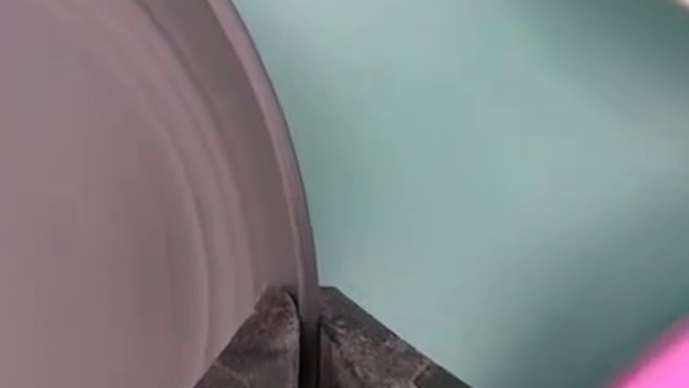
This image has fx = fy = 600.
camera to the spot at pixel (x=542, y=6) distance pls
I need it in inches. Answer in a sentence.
By my estimate, the spot at pixel (x=542, y=6) is 5.4 in from the camera.
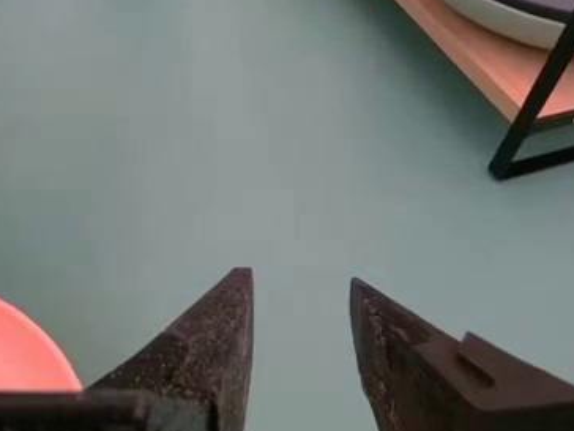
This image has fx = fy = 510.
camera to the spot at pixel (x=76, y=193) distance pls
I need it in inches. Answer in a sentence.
By my estimate, the spot at pixel (x=76, y=193) is 10.6 in from the camera.
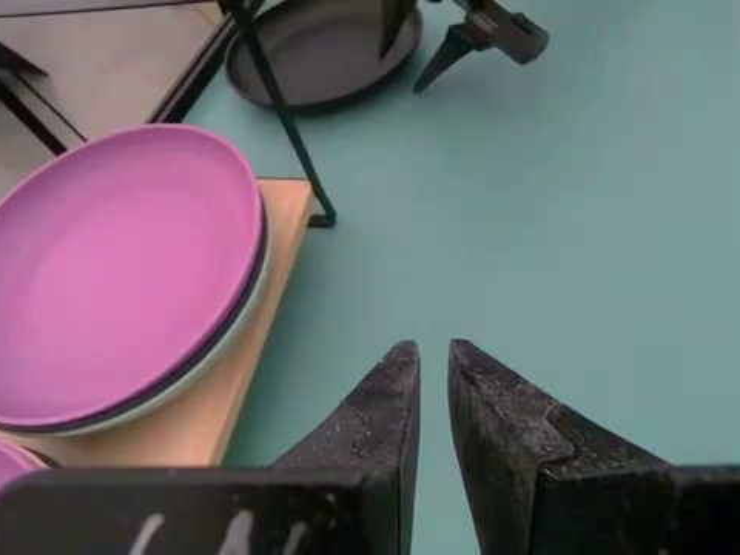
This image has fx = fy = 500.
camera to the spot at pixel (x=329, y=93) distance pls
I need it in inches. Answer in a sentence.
By my estimate, the spot at pixel (x=329, y=93) is 18.5 in from the camera.
